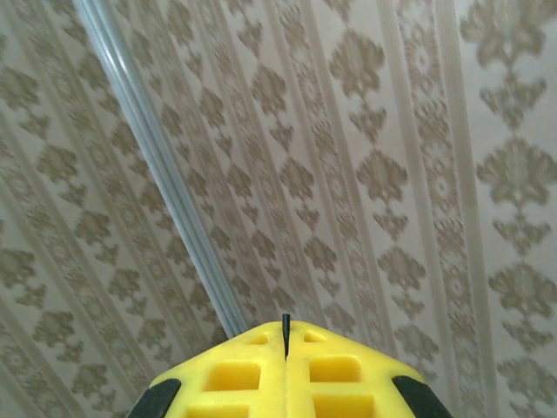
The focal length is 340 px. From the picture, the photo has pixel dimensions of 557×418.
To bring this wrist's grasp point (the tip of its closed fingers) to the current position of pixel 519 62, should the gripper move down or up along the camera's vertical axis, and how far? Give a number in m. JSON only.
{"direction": "up", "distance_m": 0.156}

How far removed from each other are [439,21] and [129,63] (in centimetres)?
58.0

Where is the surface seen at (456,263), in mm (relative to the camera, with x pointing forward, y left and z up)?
(402, -209, -65)

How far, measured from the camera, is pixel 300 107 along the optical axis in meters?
0.45

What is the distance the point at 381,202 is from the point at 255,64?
0.25 meters

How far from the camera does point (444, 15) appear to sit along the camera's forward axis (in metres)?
0.29

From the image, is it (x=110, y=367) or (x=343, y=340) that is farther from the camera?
(x=110, y=367)

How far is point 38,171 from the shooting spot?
0.60 metres

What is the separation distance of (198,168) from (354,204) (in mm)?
354

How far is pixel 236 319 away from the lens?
89.0cm

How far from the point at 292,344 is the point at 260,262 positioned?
0.63 metres

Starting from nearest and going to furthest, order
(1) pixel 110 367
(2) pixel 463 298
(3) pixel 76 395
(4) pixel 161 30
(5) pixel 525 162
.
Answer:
(5) pixel 525 162
(2) pixel 463 298
(4) pixel 161 30
(3) pixel 76 395
(1) pixel 110 367

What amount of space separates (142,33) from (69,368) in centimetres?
63.7

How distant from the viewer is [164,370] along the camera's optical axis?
2.553 ft

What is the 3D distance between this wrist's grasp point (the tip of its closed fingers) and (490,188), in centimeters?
32.6

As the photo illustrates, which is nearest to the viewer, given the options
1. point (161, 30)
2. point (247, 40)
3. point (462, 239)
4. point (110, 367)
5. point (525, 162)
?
point (525, 162)

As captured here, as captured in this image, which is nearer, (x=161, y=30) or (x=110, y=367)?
(x=161, y=30)

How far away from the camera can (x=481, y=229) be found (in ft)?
1.19

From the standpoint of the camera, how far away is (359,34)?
1.153 ft

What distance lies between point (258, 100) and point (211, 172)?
0.720 ft

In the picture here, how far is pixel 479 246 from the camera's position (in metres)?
0.37

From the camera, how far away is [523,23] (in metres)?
0.26

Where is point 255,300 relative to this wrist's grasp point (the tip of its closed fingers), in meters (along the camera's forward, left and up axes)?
(0.706, 0.061, -0.181)

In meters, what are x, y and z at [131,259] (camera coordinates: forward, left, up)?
(0.717, 0.316, -0.107)

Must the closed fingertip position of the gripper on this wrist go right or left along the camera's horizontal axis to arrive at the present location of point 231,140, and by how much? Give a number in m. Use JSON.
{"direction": "left", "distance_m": 0.086}

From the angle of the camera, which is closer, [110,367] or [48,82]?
[48,82]

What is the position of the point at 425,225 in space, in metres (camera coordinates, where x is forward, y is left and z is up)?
(0.408, -0.173, -0.021)
